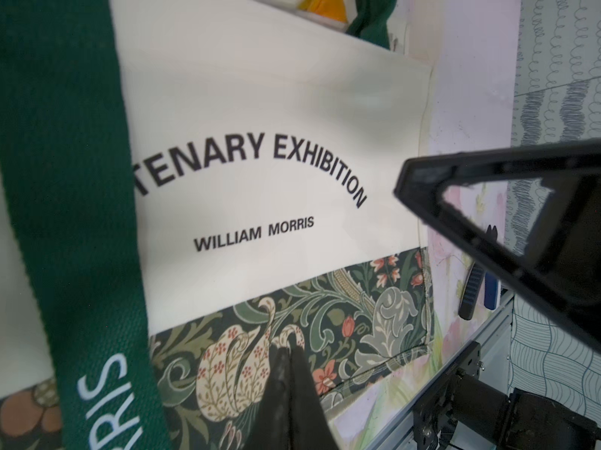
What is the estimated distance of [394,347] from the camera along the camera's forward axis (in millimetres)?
232

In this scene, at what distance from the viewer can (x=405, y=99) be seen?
208mm

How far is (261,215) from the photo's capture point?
0.150 metres

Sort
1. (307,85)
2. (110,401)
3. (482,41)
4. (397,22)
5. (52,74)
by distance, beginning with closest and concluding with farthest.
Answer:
(52,74)
(110,401)
(307,85)
(397,22)
(482,41)

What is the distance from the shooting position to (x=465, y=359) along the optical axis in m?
0.422

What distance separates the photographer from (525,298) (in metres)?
0.091

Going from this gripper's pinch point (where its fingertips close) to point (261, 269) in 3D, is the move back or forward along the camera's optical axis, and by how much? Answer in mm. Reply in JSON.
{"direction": "forward", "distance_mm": 59}

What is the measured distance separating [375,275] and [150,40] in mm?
202

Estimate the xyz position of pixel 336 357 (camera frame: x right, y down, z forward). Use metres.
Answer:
(0.028, 0.097, 0.202)

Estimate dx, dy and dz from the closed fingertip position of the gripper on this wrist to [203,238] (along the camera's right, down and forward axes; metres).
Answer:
(-0.047, -0.041, 0.035)

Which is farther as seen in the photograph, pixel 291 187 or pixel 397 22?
pixel 397 22

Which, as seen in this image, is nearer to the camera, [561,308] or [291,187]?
[561,308]

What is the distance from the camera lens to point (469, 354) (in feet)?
1.416

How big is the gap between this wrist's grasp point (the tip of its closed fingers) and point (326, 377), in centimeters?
12.1

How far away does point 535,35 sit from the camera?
0.490 metres

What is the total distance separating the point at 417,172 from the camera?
97 millimetres

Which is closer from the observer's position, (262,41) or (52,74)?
(52,74)

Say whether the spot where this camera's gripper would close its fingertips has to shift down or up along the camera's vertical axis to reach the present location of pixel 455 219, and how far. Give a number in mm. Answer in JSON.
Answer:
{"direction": "up", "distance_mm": 50}

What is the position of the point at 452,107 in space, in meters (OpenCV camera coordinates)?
(0.193, -0.141, 0.329)

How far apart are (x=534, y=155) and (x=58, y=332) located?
179 millimetres

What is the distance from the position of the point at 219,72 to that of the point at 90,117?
0.056 metres

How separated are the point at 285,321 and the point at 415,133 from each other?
0.186 m

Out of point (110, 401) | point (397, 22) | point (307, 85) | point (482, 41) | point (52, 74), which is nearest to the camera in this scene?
point (52, 74)

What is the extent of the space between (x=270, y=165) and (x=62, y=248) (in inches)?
3.90

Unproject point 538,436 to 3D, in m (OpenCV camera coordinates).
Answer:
(0.266, 0.222, 0.302)

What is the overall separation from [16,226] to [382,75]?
0.213 metres

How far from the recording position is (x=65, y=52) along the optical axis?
8.1 centimetres
